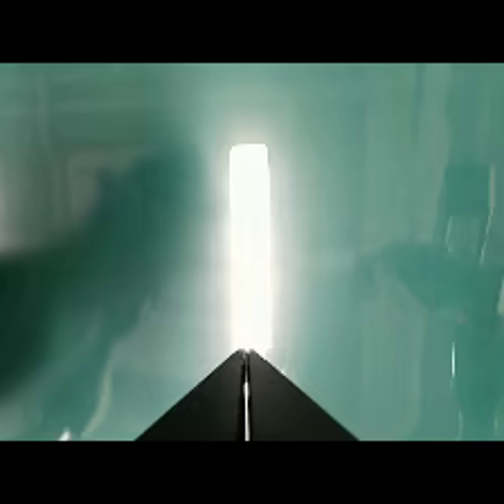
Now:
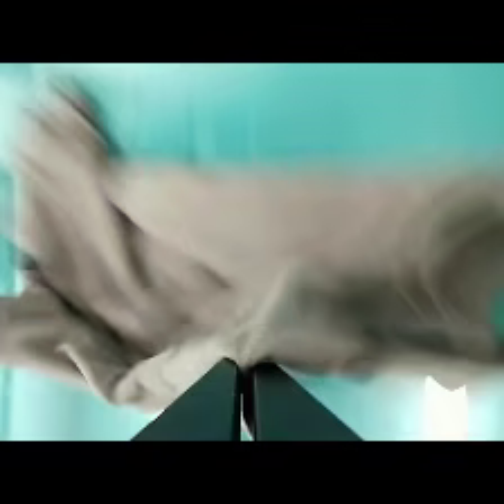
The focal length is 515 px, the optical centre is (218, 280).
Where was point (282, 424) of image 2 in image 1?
on the gripper
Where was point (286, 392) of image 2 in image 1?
on the gripper
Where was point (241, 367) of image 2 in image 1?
on the gripper
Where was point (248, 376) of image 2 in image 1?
on the gripper
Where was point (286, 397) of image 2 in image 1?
on the gripper
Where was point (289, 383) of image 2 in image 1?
on the gripper
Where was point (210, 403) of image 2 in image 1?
on the gripper
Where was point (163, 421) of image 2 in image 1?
on the gripper
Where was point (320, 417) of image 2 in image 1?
on the gripper
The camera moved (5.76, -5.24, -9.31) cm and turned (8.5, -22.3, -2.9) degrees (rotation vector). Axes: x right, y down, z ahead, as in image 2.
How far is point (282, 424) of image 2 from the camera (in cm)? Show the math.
In image 1: it moves with the camera, so can't triangulate
Depth ≈ 13.4 cm
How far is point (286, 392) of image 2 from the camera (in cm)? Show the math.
In image 1: it moves with the camera, so can't triangulate
Depth ≈ 15.4 cm
